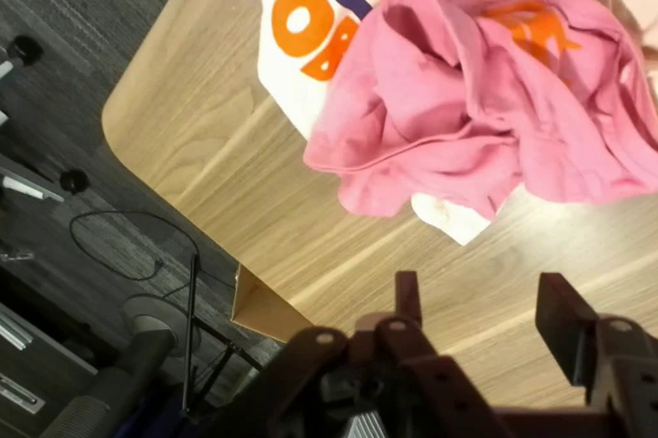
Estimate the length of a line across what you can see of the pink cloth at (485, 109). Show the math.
Physical size ≈ 22.1 cm
Opposite edges: (323, 109), (655, 109)
Apparent size = 655 − 323 = 332 px
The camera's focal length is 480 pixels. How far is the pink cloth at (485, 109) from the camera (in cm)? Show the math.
Distance = focal length × physical size ÷ apparent size = 480 × 22.1 ÷ 332 = 32.0 cm
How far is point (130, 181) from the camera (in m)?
1.574
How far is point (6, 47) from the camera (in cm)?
137.0
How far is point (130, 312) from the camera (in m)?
1.923
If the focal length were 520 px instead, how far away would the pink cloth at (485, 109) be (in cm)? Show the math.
Distance = focal length × physical size ÷ apparent size = 520 × 22.1 ÷ 332 = 34.6 cm
